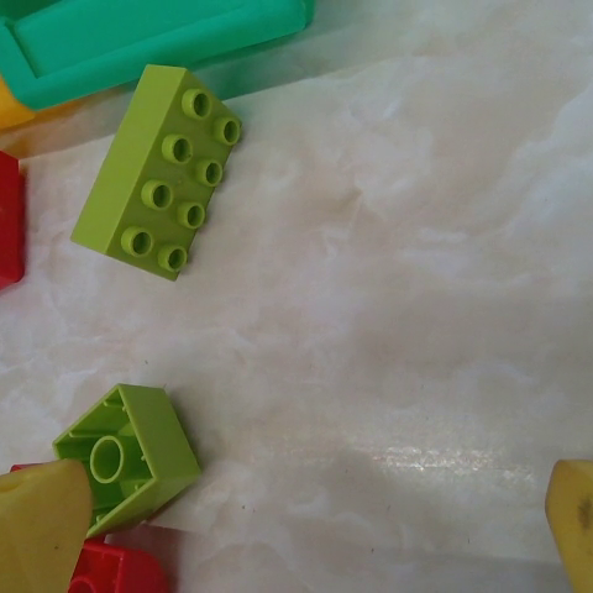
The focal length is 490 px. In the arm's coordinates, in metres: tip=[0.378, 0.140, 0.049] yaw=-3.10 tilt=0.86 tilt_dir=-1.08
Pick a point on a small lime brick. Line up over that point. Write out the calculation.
Small lime brick: pixel (125, 451)
Spot straight below the gripper: (385, 475)
Offset right in the picture ≈ -0.068 m
Offset up in the picture ≈ 0.007 m
Picture right, in the arm's axes = (cos(yaw), sin(yaw)) = (cos(-3.10), sin(-3.10)) = (-0.999, -0.042)
Picture up, in the arm's axes = (-sin(yaw), cos(yaw)) = (0.042, -0.999)
Move = offset right × picture right + offset up × picture up = -0.068 × (-0.999, -0.042) + 0.007 × (0.042, -0.999) = (0.068, -0.004) m
New position = tip + move = (0.378, 0.140) + (0.068, -0.004) = (0.446, 0.136) m
Distance to move = √(0.068² + (-0.004)²) = 0.068 m
Already lined up (within 0.02 m)? 0.068 ≥ 0.02, so no
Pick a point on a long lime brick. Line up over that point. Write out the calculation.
Long lime brick: pixel (158, 171)
Spot straight below the gripper: (385, 475)
Offset right in the picture ≈ -0.060 m
Offset up in the picture ≈ 0.092 m
Picture right, in the arm's axes = (cos(yaw), sin(yaw)) = (cos(-3.10), sin(-3.10)) = (-0.999, -0.042)
Picture up, in the arm's axes = (-sin(yaw), cos(yaw)) = (0.042, -0.999)
Move = offset right × picture right + offset up × picture up = -0.060 × (-0.999, -0.042) + 0.092 × (0.042, -0.999) = (0.064, -0.089) m
New position = tip + move = (0.378, 0.140) + (0.064, -0.089) = (0.442, 0.051) m
Distance to move = √(0.064² + (-0.089)²) = 0.110 m
Already lined up (within 0.02 m)? 0.110 ≥ 0.02, so no
